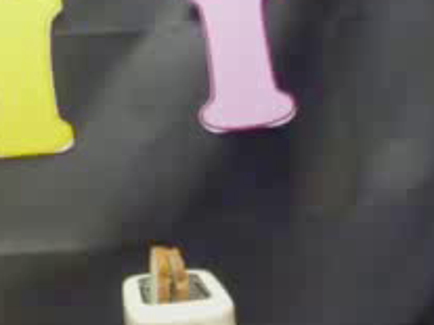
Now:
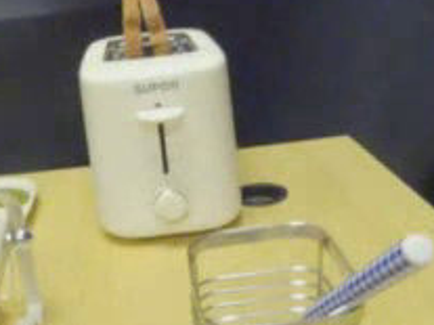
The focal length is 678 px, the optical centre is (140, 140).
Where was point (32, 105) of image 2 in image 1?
[69, 322]
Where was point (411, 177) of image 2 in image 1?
out of view
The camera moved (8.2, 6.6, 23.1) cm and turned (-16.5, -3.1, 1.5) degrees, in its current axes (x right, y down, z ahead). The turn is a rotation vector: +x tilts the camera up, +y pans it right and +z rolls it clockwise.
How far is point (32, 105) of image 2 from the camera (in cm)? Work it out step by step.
Same point in image 1: (69, 322)
Lens distortion: too large to triangulate
Estimated depth ≈ 85.3 cm
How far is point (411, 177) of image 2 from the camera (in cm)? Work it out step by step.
Same point in image 1: out of view, so can't triangulate
Estimated depth ≈ 91.6 cm
